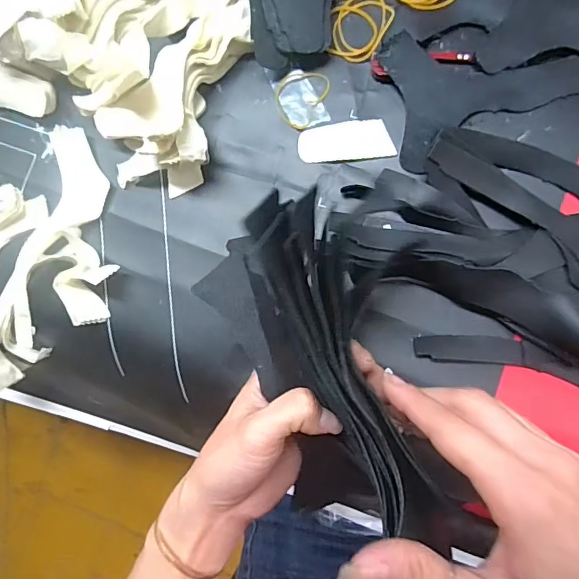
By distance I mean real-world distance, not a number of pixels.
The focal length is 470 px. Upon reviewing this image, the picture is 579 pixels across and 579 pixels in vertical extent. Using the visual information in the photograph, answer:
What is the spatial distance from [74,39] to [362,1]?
21.6cm

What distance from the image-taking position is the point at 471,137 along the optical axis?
0.33 m

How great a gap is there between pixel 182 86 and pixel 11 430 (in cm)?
110.5

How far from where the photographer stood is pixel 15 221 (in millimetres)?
375

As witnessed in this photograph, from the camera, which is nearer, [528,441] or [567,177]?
[528,441]

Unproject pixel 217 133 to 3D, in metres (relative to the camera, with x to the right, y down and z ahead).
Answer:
(-0.056, -0.122, 0.364)

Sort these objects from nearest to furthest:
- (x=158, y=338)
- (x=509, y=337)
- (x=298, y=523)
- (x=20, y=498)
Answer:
1. (x=509, y=337)
2. (x=158, y=338)
3. (x=298, y=523)
4. (x=20, y=498)

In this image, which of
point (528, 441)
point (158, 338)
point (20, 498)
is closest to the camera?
point (528, 441)

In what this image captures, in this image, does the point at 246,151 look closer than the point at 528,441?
No

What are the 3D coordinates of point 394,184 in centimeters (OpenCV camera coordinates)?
(7.4, -7.4, 33.1)

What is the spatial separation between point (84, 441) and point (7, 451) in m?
0.24

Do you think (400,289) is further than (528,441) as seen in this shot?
Yes

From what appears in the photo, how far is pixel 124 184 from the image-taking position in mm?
369

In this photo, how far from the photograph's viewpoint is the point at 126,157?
37.5 centimetres

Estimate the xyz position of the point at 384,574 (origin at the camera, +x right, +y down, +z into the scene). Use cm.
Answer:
(3.8, 11.4, 18.7)

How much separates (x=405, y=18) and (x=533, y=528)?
0.33 metres

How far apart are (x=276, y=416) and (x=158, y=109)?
9.21 inches

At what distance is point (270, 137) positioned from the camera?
356 millimetres

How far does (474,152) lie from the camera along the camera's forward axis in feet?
1.05

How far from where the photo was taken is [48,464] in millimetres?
1108

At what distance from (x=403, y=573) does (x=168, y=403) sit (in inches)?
9.23

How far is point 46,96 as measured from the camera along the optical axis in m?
0.37

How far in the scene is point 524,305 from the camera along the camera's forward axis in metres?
0.30
